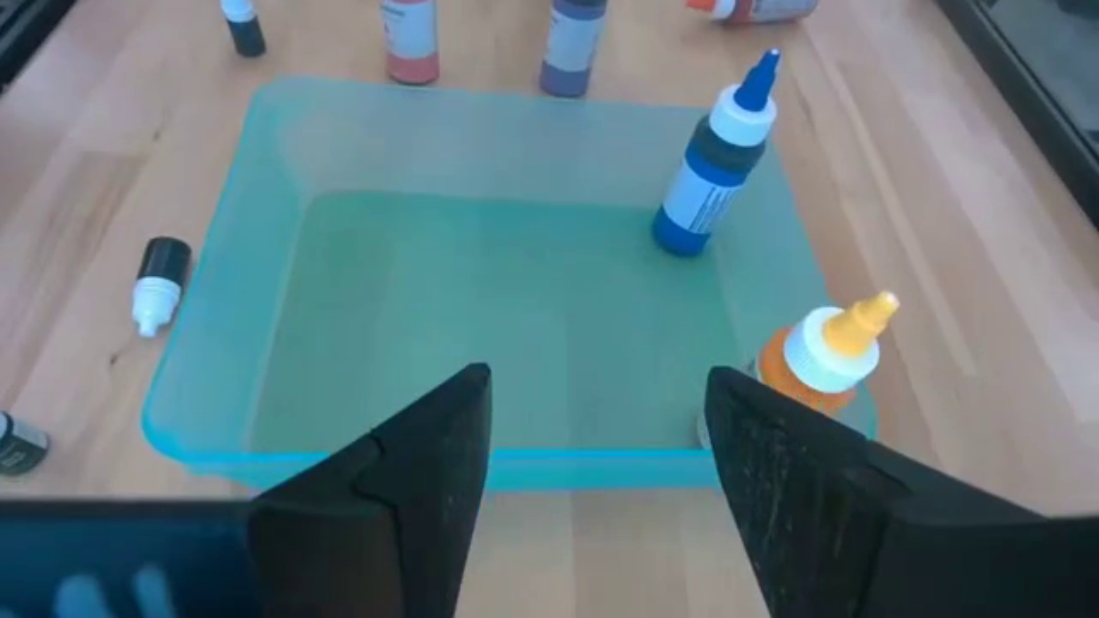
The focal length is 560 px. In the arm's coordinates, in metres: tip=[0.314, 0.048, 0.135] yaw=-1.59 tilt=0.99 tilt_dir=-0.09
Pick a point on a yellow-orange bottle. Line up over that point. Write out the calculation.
Yellow-orange bottle: at (814, 361)
Where the gripper would land: (532, 564)
Gap right in the image ~ 0.088 m
Gap up in the image ~ 0.050 m
Image right, in the arm's axes = (cos(yaw), sin(yaw)) = (cos(-1.59), sin(-1.59)) = (-0.019, -1.000)
Image up, in the arm's axes = (-sin(yaw), cos(yaw)) = (1.000, -0.019)
Move = gap right * image right + gap up * image up = 0.088 * (-0.019, -1.000) + 0.050 * (1.000, -0.019) = (0.048, -0.089) m
Target = tip + move = (0.314, 0.048) + (0.048, -0.089) = (0.362, -0.041) m
Length of the move = sqrt(0.048**2 + (-0.089)**2) = 0.101 m
Already lined up (within 0.02 m)? 0.101 >= 0.02, so no
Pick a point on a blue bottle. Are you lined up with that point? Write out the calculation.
Blue bottle: at (727, 145)
Where the gripper would land: (532, 564)
Gap right in the image ~ 0.079 m
Gap up in the image ~ 0.168 m
Image right, in the arm's axes = (cos(yaw), sin(yaw)) = (cos(-1.59), sin(-1.59)) = (-0.019, -1.000)
Image up, in the arm's axes = (-sin(yaw), cos(yaw)) = (1.000, -0.019)
Move = gap right * image right + gap up * image up = 0.079 * (-0.019, -1.000) + 0.168 * (1.000, -0.019) = (0.166, -0.082) m
Target = tip + move = (0.314, 0.048) + (0.166, -0.082) = (0.480, -0.034) m
Length of the move = sqrt(0.166**2 + (-0.082)**2) = 0.185 m
Lined up (within 0.02 m)? 0.185 >= 0.02, so no
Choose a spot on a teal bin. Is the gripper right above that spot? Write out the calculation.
Teal bin: at (430, 242)
Where the gripper would land: (532, 564)
Gap right in the image ~ -0.061 m
Gap up in the image ~ 0.160 m
Image right, in the arm's axes = (cos(yaw), sin(yaw)) = (cos(-1.59), sin(-1.59)) = (-0.019, -1.000)
Image up, in the arm's axes = (-sin(yaw), cos(yaw)) = (1.000, -0.019)
Move = gap right * image right + gap up * image up = -0.061 * (-0.019, -1.000) + 0.160 * (1.000, -0.019) = (0.161, 0.058) m
Target = tip + move = (0.314, 0.048) + (0.161, 0.058) = (0.475, 0.106) m
Length of the move = sqrt(0.161**2 + 0.058**2) = 0.171 m
Lined up (within 0.02 m)? 0.171 >= 0.02, so no
